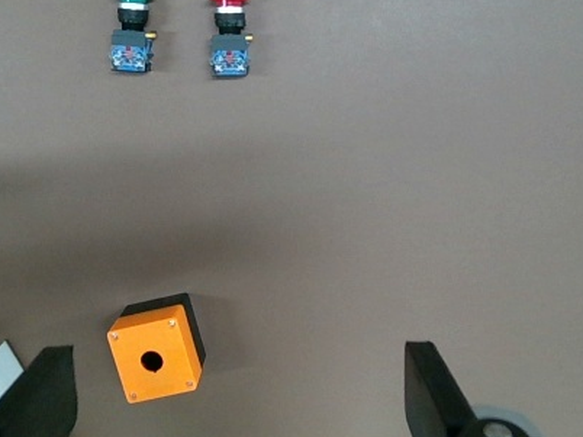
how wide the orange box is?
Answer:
3.4 inches
